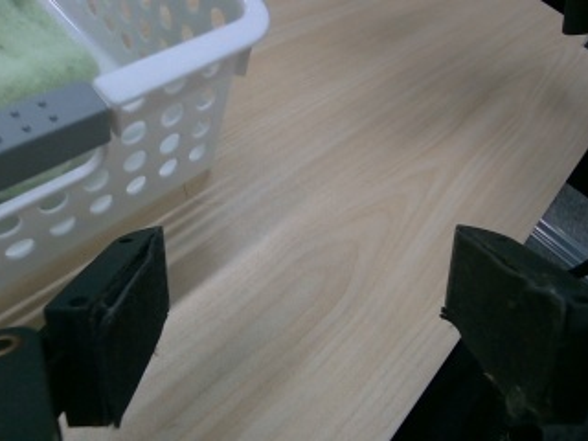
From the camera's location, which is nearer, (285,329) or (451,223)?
(285,329)

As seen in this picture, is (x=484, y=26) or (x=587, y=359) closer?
(x=587, y=359)

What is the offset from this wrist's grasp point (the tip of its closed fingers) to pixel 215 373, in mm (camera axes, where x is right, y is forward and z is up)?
(-34, 32, -49)

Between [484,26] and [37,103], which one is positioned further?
[484,26]

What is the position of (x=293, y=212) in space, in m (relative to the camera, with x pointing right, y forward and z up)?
(-0.001, 0.194, 0.004)

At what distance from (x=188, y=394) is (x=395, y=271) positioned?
0.107 metres

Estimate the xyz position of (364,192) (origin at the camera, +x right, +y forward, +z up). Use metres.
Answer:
(0.037, 0.213, 0.015)

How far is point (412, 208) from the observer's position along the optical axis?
8.50 inches

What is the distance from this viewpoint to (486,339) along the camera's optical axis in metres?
0.082

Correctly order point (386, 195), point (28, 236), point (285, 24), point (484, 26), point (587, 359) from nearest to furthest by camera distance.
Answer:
point (587, 359) < point (28, 236) < point (386, 195) < point (285, 24) < point (484, 26)

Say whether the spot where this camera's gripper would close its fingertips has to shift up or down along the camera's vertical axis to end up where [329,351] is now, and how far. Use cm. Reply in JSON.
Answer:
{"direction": "down", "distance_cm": 4.6}

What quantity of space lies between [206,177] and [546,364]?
6.13 inches

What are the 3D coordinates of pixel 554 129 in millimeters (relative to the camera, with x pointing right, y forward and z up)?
(186, 292, 65)

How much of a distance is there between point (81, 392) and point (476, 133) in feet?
0.887

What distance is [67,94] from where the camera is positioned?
0.090m

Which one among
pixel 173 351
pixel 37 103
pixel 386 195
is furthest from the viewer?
pixel 386 195

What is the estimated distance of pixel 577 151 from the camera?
0.285 meters

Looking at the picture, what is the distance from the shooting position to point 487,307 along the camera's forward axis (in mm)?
82

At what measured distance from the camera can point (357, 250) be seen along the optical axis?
19.2 centimetres

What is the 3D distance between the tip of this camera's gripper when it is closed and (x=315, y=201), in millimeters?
89

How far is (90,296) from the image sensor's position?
0.211 ft

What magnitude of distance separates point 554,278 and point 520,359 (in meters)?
0.016

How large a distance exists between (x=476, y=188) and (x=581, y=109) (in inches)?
6.12

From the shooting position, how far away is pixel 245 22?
0.122 metres

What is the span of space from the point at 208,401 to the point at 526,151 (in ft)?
0.823

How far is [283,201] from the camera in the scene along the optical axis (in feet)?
0.642

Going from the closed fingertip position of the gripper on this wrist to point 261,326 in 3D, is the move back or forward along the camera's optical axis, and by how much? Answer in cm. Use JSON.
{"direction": "forward", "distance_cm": 4.6}
